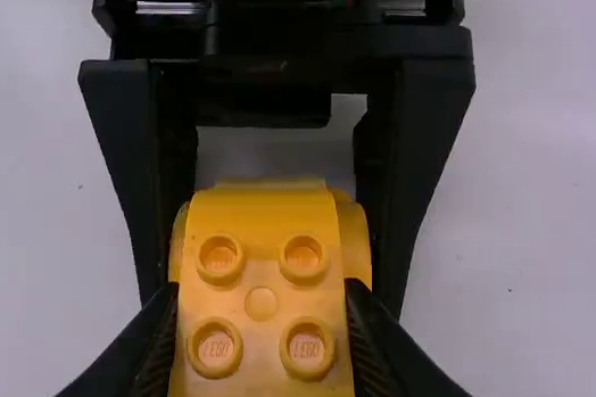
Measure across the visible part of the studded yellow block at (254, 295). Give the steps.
Real span ≈ 3.2 cm
Opposite edges: (180, 295), (344, 295)
Span in pixels = 344 - 180 = 164 px
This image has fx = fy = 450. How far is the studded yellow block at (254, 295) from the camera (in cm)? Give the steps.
Distance from the camera = focal length × real span / span in pixels = 450 × 3.2 / 164 = 8.8 cm
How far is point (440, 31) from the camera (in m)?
0.106
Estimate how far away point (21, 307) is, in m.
0.144
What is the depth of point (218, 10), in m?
0.104
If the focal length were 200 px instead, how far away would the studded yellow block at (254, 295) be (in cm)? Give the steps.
Distance from the camera = focal length × real span / span in pixels = 200 × 3.2 / 164 = 3.9 cm
